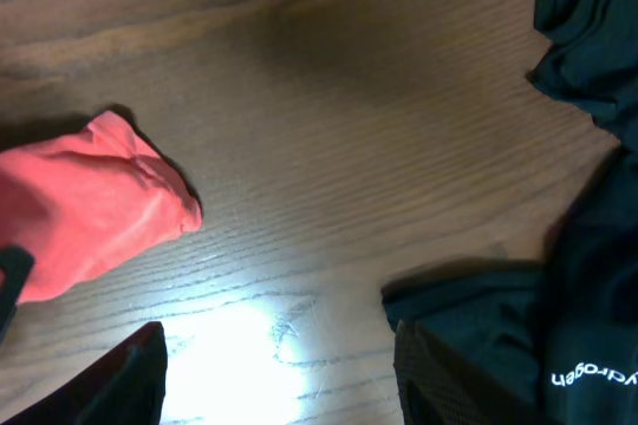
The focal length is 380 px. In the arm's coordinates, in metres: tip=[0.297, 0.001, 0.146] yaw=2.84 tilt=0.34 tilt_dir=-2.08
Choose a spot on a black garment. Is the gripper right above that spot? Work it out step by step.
Black garment: pixel (573, 326)
Where the gripper would land: (262, 241)
Gap right in the image: about 0.195 m
Gap up in the image: about -0.050 m
Image right, in the arm's axes = (cos(yaw), sin(yaw)) = (cos(2.84), sin(2.84)) = (-0.955, 0.297)
Image up, in the arm's axes = (-sin(yaw), cos(yaw)) = (-0.297, -0.955)
Move = gap right * image right + gap up * image up = 0.195 * (-0.955, 0.297) + (-0.050) * (-0.297, -0.955) = (-0.171, 0.106) m
Target = tip + move = (0.297, 0.001) + (-0.171, 0.106) = (0.126, 0.107) m
Distance to move = sqrt((-0.171)^2 + 0.106^2) = 0.201 m
Lined up (within 0.02 m)? 0.201 >= 0.02, so no
